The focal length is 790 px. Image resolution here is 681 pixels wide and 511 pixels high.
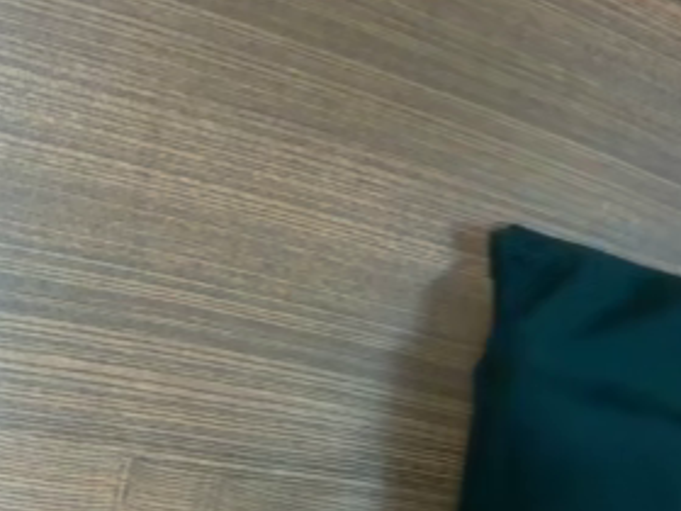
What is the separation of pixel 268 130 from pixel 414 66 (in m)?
0.078

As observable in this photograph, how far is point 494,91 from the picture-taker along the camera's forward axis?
14.96 inches

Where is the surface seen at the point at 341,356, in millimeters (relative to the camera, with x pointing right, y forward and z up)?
(0, 335, -43)

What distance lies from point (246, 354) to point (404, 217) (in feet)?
0.308

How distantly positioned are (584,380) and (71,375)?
0.225 metres

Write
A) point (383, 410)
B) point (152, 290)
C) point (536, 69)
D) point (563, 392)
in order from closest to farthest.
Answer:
point (152, 290) → point (383, 410) → point (563, 392) → point (536, 69)

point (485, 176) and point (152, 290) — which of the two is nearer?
point (152, 290)

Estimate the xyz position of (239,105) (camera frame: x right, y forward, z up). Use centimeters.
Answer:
(-4.3, 33.2, 6.3)

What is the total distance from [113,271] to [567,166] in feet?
0.728

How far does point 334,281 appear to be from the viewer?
0.338m

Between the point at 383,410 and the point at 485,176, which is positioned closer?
the point at 383,410

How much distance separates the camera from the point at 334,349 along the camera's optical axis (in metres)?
0.334

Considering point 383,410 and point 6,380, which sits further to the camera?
point 383,410

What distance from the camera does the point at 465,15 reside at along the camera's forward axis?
379 millimetres

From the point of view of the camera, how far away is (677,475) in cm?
36.9

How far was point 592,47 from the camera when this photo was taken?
40.5cm

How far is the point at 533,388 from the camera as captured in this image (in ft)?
1.172

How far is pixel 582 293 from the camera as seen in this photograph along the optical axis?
0.364m

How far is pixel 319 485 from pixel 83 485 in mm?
95

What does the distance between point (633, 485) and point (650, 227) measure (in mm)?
127

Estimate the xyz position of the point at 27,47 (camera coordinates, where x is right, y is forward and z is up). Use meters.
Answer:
(-0.122, 0.303, 0.081)

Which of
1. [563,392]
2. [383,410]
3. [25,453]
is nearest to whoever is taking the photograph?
[25,453]

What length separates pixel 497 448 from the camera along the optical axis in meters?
0.350
